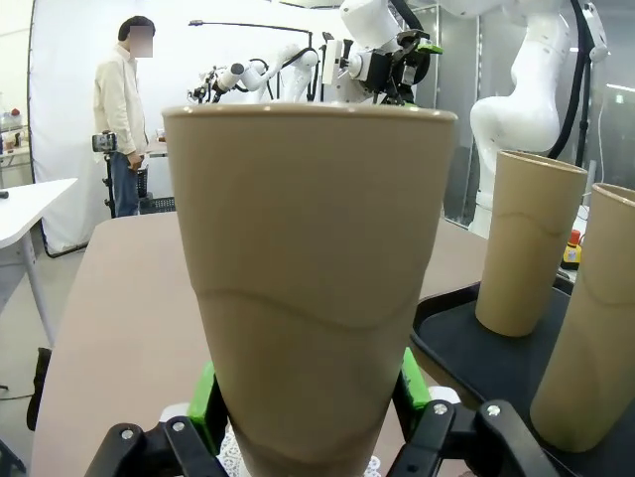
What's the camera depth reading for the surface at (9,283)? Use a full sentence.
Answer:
The estimated depth of the surface at (9,283) from the camera is 1.96 m.
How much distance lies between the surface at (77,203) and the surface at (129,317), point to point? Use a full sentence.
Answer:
Taking depth into account, the surface at (77,203) and the surface at (129,317) are 2.81 m apart.
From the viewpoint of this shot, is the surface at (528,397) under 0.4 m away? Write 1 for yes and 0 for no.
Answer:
1
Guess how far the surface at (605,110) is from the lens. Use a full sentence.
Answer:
The camera's distance to the surface at (605,110) comes out to 1.86 m.
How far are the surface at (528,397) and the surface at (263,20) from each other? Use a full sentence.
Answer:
The straight-line distance between the surface at (528,397) and the surface at (263,20) is 3.44 m.
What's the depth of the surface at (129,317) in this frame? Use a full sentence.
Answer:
In this image, the depth of the surface at (129,317) is roughly 0.30 m.
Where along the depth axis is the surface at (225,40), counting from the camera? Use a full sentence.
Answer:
The surface at (225,40) sits 2.69 m from the camera.
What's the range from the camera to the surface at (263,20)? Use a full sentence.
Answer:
From the lens, the surface at (263,20) is about 2.83 m away.
